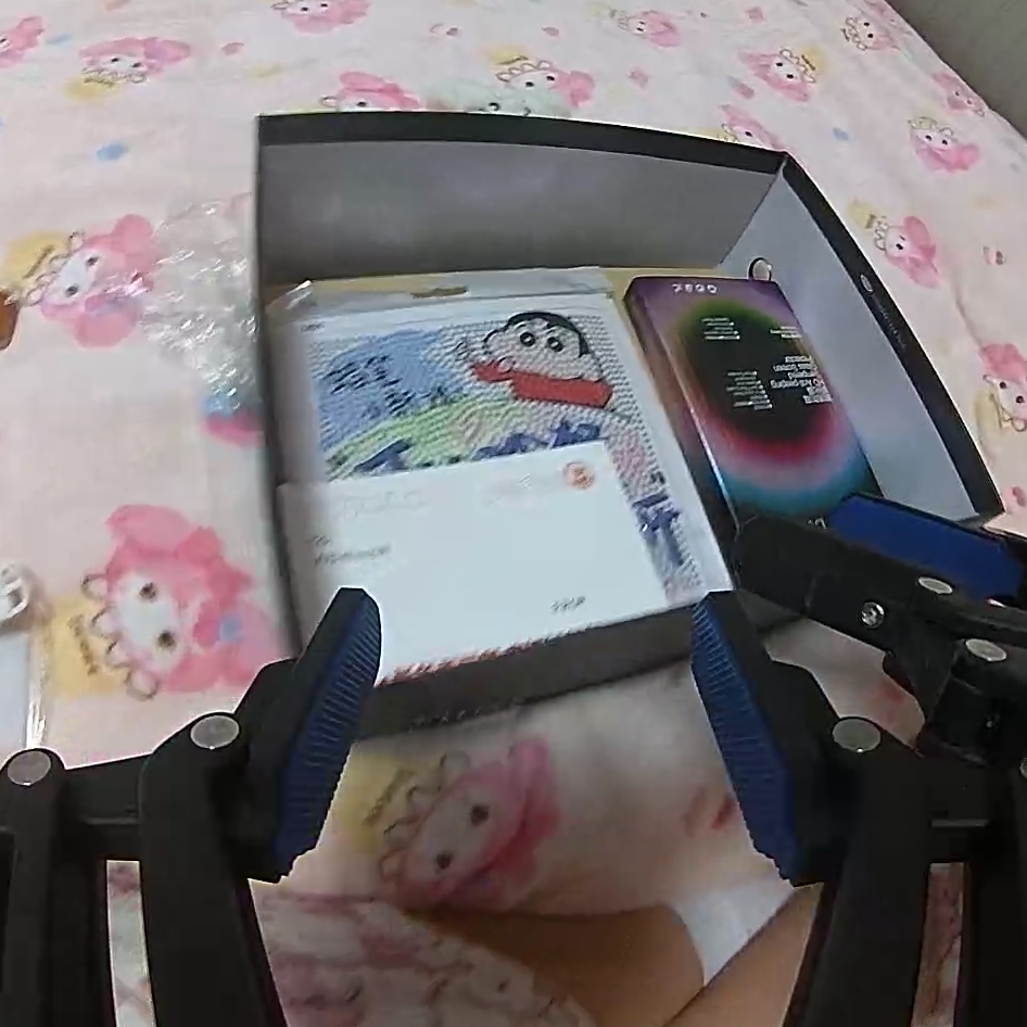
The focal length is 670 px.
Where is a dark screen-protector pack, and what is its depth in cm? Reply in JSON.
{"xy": [762, 400], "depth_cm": 32.7}
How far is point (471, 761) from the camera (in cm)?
23.1
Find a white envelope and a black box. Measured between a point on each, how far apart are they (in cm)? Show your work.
White envelope: at (469, 562), depth ≈ 24.7 cm
Black box: at (534, 144), depth ≈ 30.4 cm
Difference in the image plane ≈ 19.0 cm
Depth difference = 30.4 - 24.7 = 5.7 cm
Total distance = √(difference in the image plane² + depth difference²) = √(19.0² + 5.7²) = 19.8 cm
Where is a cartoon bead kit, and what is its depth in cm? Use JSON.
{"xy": [491, 378], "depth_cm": 29.0}
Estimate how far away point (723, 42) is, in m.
0.597
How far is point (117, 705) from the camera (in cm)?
20.3
